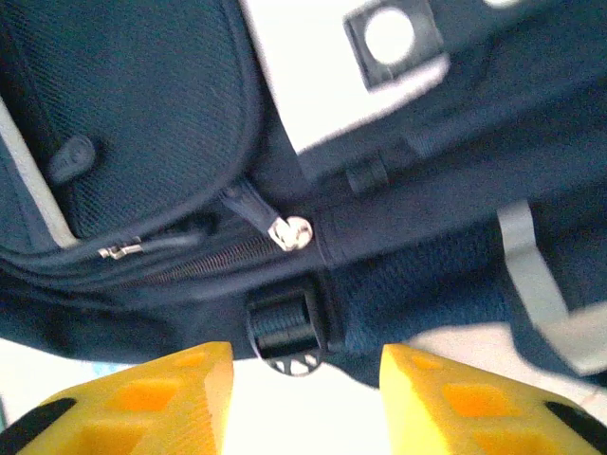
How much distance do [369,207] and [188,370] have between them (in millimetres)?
82

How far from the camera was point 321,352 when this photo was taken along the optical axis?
5.86 inches

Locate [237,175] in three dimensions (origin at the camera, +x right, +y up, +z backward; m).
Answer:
(-0.023, 0.019, -0.135)

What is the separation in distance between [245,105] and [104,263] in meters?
0.096

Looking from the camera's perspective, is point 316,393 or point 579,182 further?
point 316,393

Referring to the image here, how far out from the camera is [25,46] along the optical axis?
0.152 m

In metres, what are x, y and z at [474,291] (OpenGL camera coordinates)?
(0.060, -0.022, -0.130)

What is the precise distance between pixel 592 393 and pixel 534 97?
0.128m

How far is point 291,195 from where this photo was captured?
14.0cm

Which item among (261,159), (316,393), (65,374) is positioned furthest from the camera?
(65,374)

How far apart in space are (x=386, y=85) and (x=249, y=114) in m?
0.046

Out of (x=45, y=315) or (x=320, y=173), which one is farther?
(x=45, y=315)

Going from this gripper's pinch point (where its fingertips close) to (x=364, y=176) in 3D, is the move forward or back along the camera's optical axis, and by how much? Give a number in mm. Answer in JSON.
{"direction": "forward", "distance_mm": 32}

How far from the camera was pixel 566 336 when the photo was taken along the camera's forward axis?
150 mm

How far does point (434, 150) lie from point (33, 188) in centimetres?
15.4

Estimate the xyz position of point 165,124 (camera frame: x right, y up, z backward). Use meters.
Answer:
(-0.050, 0.038, -0.137)

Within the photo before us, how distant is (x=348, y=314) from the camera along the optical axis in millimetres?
149

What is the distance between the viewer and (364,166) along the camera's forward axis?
0.125 metres

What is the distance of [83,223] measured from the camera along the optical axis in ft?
0.501

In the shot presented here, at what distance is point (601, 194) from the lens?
11.8 centimetres

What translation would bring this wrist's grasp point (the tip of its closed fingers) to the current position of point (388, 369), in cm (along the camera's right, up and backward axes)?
(1.9, 0.1, 0.8)

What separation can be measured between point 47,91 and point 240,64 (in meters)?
0.088

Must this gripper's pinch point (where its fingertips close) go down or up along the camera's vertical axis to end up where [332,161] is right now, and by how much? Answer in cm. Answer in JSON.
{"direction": "up", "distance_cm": 5.6}

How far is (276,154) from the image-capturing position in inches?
5.33

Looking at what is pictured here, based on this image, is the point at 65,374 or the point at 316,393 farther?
the point at 65,374

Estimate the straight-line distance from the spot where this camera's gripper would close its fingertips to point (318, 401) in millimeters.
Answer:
111

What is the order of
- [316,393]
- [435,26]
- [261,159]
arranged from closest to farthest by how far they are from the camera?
1. [435,26]
2. [261,159]
3. [316,393]
